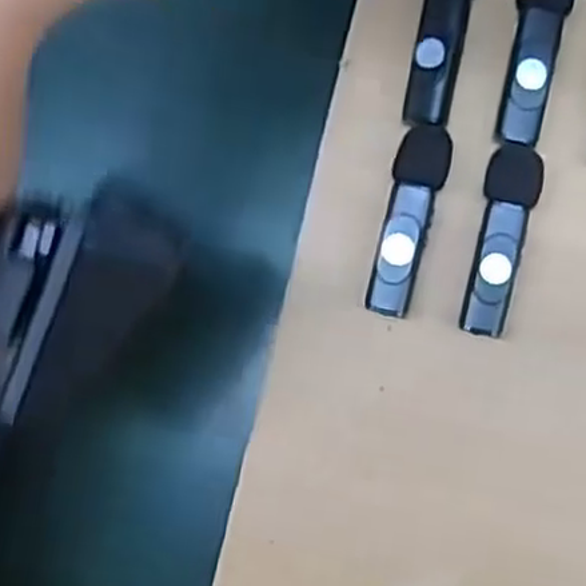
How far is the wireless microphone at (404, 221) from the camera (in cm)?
31.4
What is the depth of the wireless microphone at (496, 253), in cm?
31.3
